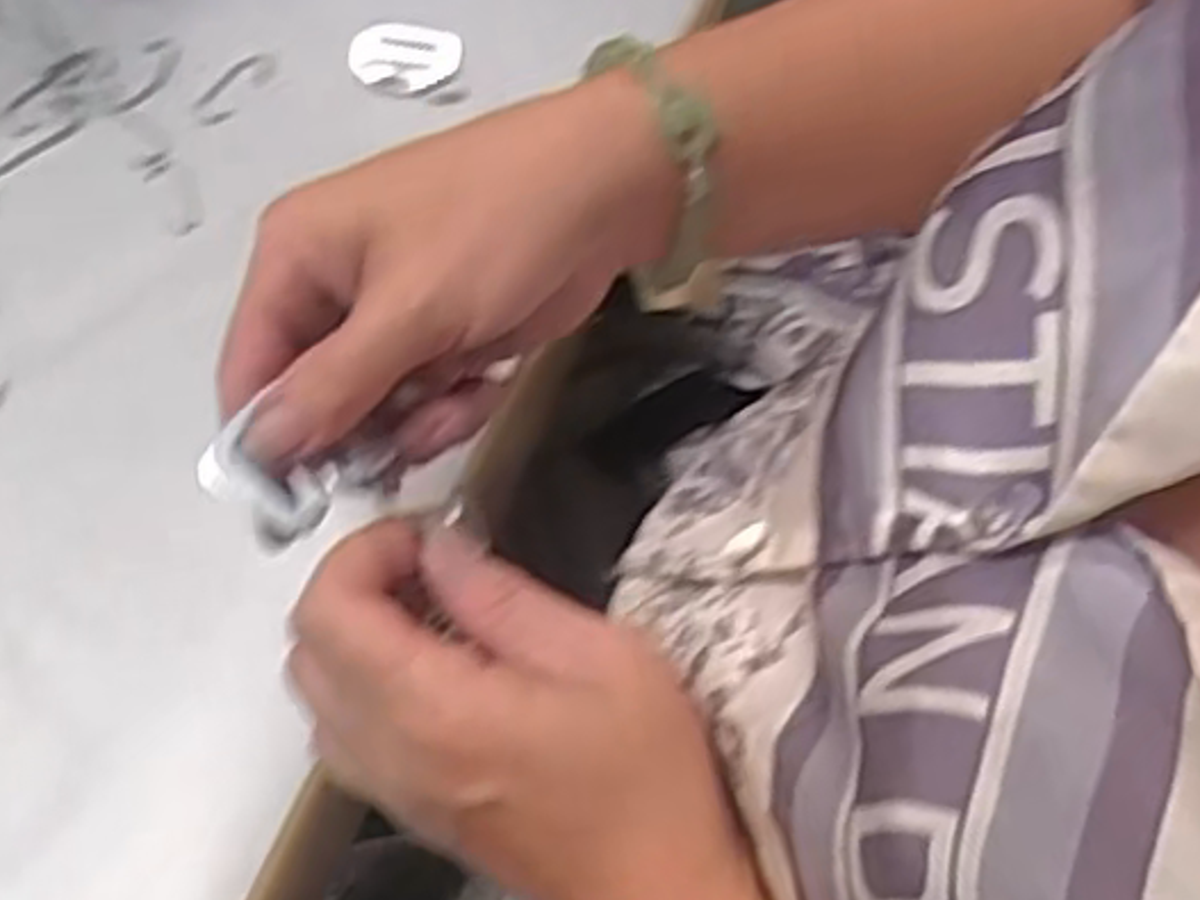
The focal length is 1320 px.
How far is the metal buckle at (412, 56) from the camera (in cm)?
47.9
